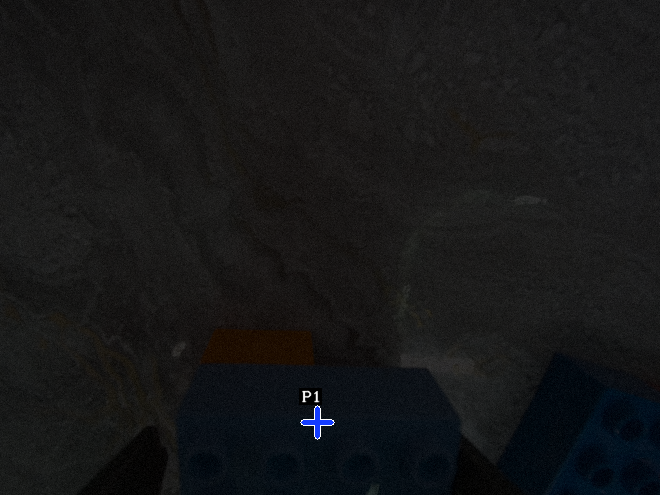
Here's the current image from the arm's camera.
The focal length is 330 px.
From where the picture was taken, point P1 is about 75 mm away.
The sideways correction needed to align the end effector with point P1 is 4 mm right.
